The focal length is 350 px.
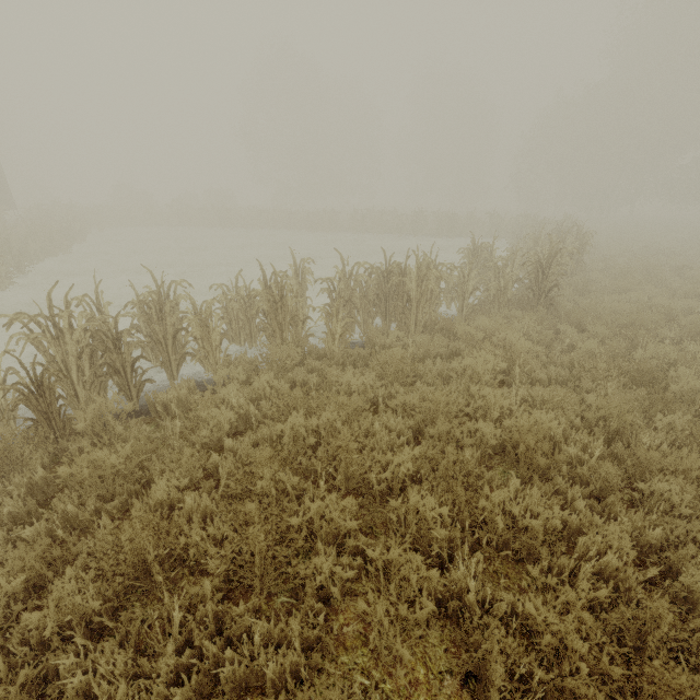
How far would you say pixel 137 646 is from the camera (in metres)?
2.63

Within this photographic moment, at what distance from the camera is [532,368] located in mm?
5918

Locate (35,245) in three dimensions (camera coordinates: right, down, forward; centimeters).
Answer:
(-1454, -483, 1619)

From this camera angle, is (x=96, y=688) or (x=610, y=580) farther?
(x=610, y=580)

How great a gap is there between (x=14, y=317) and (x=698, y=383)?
940 cm

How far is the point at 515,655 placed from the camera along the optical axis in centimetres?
227

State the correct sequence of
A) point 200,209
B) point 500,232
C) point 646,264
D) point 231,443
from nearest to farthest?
point 231,443 < point 646,264 < point 500,232 < point 200,209

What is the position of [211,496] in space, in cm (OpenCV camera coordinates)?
(-139, 147, 352)

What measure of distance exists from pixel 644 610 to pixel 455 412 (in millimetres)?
2628

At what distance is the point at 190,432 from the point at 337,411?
2030 millimetres

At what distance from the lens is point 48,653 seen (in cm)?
231

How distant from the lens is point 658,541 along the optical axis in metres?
3.17

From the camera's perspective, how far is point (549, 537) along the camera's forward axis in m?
3.21

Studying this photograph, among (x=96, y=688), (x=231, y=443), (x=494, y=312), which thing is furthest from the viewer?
(x=494, y=312)

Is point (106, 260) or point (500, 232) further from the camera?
point (500, 232)

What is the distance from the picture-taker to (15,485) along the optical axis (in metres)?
3.61

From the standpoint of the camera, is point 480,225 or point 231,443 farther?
point 480,225

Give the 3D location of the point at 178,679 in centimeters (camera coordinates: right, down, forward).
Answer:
(-120, 231, 245)

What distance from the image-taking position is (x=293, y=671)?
2.38 metres

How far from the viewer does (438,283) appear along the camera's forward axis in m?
8.11
